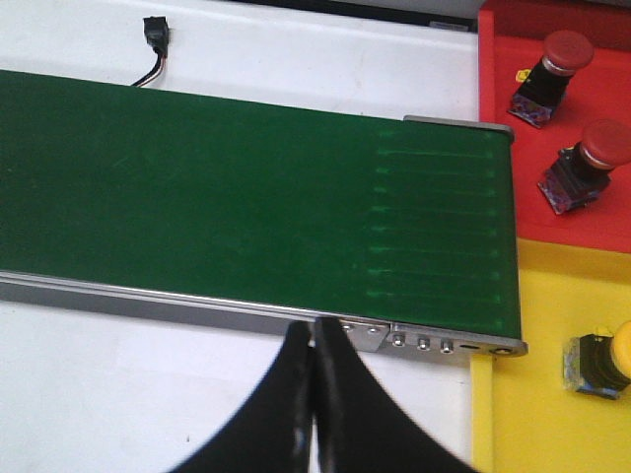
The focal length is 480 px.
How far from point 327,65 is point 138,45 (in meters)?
0.18

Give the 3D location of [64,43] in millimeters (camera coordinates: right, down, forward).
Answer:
(-237, -173, 468)

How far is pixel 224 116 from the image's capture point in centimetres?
34.7

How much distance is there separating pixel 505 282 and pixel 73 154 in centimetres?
29.3

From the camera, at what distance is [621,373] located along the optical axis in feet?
0.96

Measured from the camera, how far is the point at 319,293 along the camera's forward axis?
0.29 m

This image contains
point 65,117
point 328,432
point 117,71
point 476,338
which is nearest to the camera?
point 328,432

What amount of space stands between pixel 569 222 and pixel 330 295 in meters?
0.23

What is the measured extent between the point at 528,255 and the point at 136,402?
298 millimetres

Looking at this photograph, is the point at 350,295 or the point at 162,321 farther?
the point at 162,321

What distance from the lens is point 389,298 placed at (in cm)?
29.3

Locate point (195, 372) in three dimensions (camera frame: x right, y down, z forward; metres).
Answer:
(-0.081, 0.102, 0.337)

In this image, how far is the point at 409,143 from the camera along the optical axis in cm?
34.2

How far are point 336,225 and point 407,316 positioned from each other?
72 mm

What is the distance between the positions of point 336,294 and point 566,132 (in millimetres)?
289

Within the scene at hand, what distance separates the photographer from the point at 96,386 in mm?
331

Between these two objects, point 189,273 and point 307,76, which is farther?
point 307,76

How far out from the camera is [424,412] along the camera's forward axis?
1.080 feet

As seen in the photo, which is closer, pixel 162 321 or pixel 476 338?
pixel 476 338

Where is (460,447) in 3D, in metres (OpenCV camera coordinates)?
(0.097, 0.145, 0.319)

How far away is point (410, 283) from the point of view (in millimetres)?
298

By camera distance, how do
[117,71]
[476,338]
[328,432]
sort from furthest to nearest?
[117,71] → [476,338] → [328,432]

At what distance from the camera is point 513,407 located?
0.33 metres
